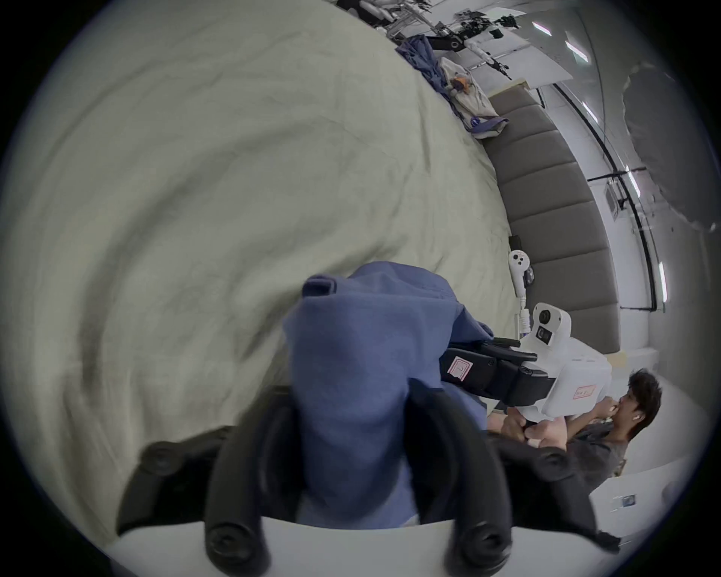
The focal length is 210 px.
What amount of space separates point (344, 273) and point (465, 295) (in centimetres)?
19.3

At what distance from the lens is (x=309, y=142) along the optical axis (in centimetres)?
13.4

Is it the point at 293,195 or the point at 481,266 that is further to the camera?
the point at 481,266

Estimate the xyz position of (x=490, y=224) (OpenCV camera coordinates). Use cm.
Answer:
(30.2, -15.2, 42.2)

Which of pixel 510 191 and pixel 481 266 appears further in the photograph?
pixel 510 191

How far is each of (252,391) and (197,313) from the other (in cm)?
4.6

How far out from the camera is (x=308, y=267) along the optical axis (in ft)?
0.404

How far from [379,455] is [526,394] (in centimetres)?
14.2

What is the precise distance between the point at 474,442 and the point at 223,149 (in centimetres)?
18.4

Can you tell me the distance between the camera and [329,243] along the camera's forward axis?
135mm

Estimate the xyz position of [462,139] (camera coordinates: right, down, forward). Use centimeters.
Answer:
(28.0, -41.3, 44.9)

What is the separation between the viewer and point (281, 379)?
0.102 metres

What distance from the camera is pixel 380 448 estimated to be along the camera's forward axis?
0.076 metres

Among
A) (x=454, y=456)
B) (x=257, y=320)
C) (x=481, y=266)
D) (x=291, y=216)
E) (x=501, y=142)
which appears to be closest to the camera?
(x=454, y=456)

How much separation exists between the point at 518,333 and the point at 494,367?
0.431 metres

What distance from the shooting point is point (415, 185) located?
0.721 ft

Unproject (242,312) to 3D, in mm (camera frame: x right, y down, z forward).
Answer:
(-58, 11, 94)

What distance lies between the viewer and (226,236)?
0.094m

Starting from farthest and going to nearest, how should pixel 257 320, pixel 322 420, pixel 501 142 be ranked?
pixel 501 142
pixel 257 320
pixel 322 420

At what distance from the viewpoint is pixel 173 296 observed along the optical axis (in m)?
0.074

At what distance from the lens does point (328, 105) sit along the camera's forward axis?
0.500ft
